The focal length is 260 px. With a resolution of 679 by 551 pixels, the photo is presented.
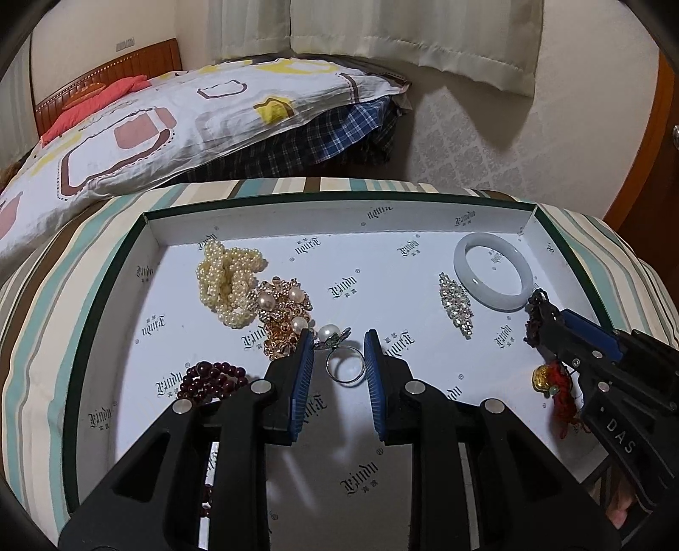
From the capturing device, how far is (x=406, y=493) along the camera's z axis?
85mm

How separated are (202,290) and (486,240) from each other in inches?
8.15

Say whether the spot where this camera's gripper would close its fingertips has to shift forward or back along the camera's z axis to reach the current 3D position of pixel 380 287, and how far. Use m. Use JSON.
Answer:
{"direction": "forward", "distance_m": 0.030}

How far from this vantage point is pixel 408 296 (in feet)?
0.515

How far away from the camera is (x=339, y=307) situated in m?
0.150

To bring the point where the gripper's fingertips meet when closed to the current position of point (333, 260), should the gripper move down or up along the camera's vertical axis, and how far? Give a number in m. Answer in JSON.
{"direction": "up", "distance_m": 0.043}

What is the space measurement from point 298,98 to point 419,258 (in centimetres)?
49.1

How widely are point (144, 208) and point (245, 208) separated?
0.572 ft

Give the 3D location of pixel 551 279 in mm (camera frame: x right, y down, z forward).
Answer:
(179, 5, 169)

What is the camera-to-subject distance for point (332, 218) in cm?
17.8

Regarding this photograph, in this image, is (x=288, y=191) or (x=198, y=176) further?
(x=198, y=176)

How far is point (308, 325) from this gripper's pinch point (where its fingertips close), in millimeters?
21

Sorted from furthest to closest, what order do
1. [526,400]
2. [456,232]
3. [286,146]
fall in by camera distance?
[286,146]
[456,232]
[526,400]

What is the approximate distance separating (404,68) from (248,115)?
53.0cm

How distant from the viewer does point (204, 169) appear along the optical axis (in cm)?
40.0

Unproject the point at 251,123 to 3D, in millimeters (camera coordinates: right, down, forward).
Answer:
(-169, -289, 424)

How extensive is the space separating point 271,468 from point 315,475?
20 mm

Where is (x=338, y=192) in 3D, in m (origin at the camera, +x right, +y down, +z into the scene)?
(-0.001, -0.054, 0.169)

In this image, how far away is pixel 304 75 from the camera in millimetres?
530

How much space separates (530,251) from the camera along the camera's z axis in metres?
0.191

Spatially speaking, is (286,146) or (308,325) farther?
(286,146)

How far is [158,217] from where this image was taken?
156 millimetres

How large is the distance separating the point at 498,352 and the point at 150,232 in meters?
0.254

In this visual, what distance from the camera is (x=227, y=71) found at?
1.999 feet

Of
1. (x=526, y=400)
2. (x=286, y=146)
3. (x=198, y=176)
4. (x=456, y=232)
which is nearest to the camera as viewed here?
(x=526, y=400)

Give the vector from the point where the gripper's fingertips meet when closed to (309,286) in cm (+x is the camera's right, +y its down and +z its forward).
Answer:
(-1.8, -2.7, 2.8)

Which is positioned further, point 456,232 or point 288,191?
point 288,191
